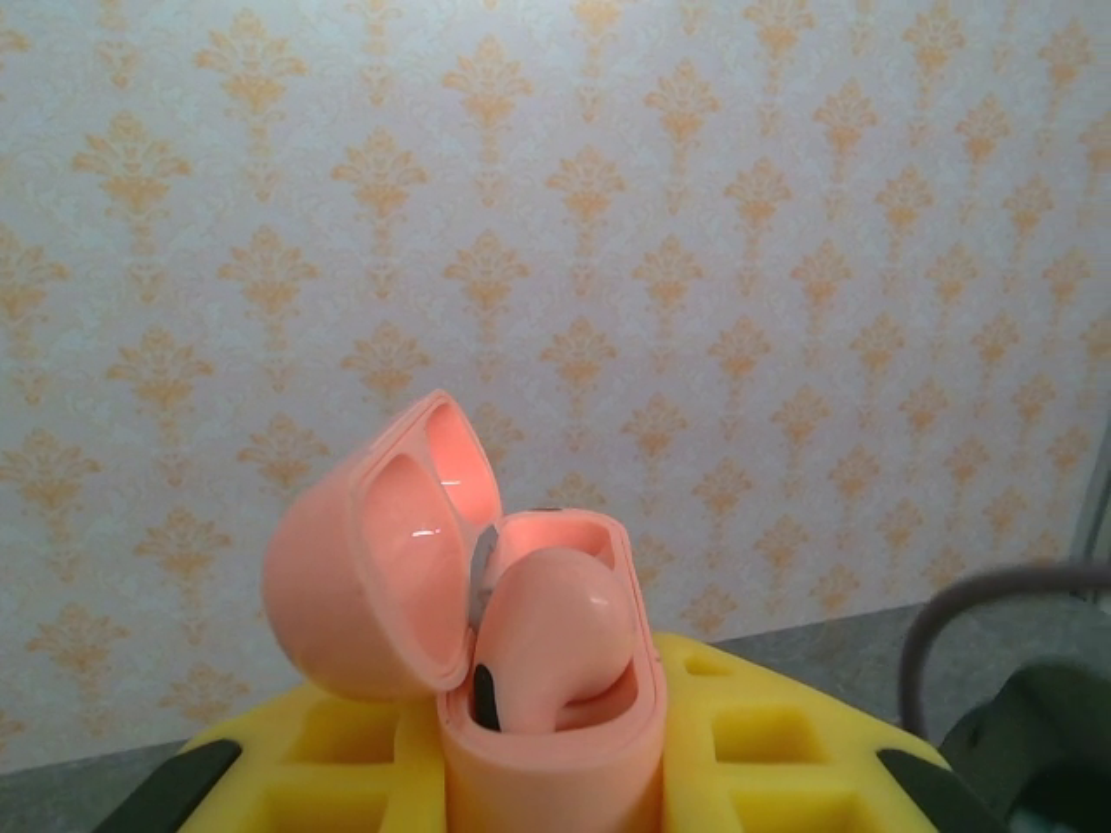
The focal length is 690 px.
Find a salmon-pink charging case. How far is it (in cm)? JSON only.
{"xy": [368, 556], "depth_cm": 5.6}
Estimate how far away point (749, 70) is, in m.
0.495
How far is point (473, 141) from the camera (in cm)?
45.2
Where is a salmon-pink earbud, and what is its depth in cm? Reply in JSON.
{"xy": [552, 646], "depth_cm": 6.1}
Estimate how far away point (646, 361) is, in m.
0.541
